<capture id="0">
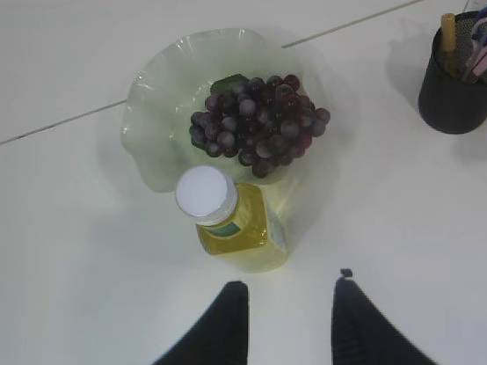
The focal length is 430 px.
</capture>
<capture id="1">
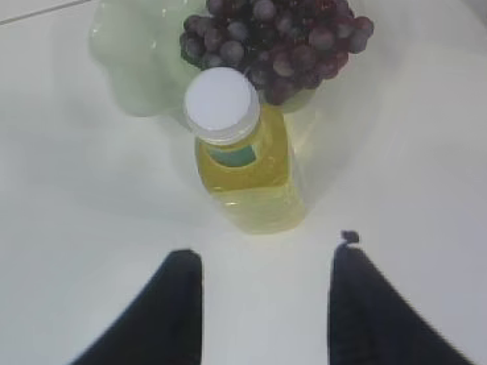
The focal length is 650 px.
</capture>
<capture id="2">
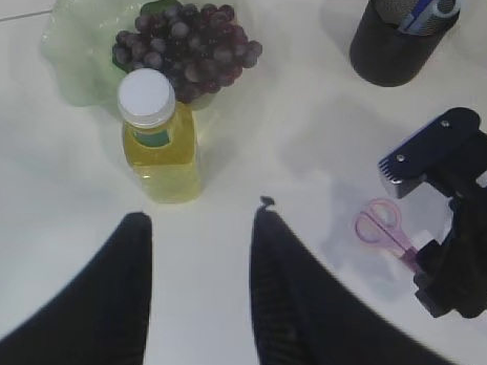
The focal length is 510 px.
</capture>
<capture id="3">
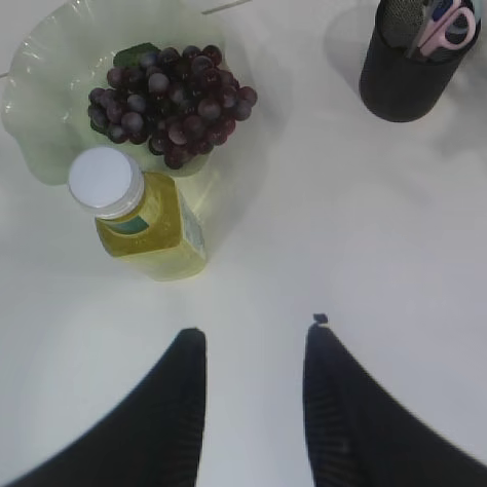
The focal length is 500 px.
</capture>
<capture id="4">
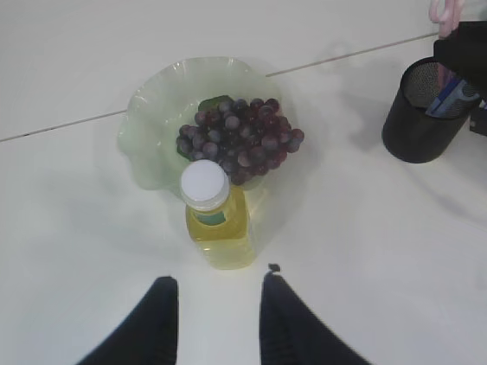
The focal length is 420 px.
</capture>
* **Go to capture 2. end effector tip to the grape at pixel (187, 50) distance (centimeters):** 43
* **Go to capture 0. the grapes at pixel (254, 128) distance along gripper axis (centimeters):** 36
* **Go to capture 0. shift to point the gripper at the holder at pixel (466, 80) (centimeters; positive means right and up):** [18, 3]
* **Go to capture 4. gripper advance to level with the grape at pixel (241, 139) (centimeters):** 40
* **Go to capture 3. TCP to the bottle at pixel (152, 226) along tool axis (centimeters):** 22
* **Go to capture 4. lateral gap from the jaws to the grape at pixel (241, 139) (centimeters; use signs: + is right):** 3
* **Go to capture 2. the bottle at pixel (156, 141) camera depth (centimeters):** 40
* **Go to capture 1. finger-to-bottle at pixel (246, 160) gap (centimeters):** 27
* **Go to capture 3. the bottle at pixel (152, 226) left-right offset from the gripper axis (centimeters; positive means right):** -7
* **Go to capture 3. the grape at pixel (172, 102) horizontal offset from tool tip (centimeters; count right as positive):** -7
